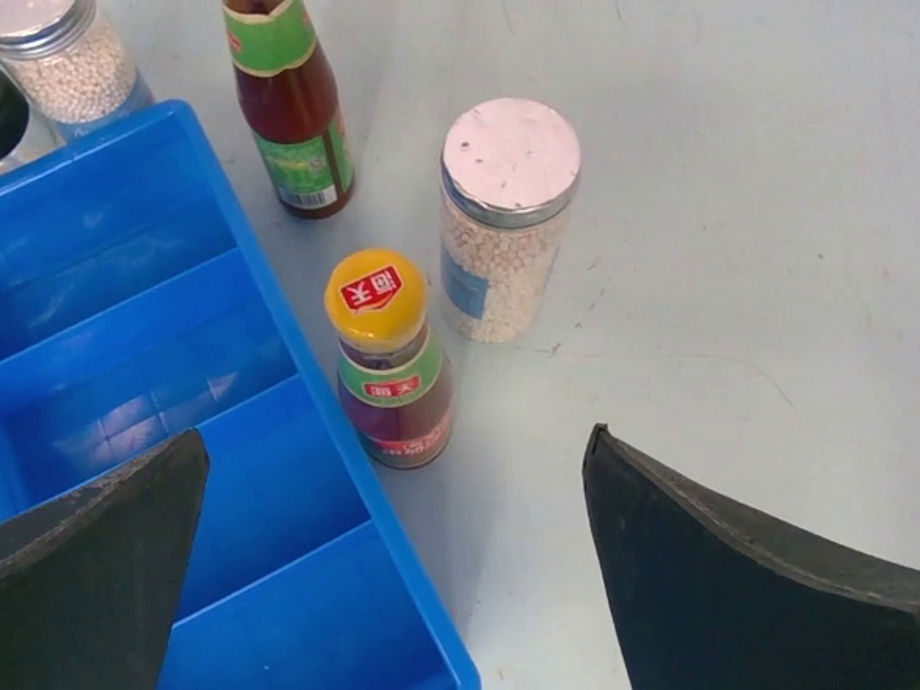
> tool tip to the bead-filled jar at (x=511, y=152), distance please
Measure in millimeters. A rough figure will do.
Around 174 mm to the bead-filled jar at (x=511, y=152).
> State the lateral offset of the yellow cap with respect to the gripper tips. Measure in millimeters. A rough figure will do.
Something like 5 mm left.
> What lateral correction lines the TCP up with the silver-lidded jar at (x=54, y=39)? Measure in millimeters. A rough figure will do.
Roughly 162 mm left for the silver-lidded jar at (x=54, y=39).
> How far must the jaws travel forward to reach the level of the silver-lidded jar at (x=54, y=39)? Measure in millimeters. A rough figure will do.
Approx. 244 mm.
> how far forward must the claw go to be level with the yellow cap
Measure in millimeters. A rough figure will do.
That'd be 80 mm.
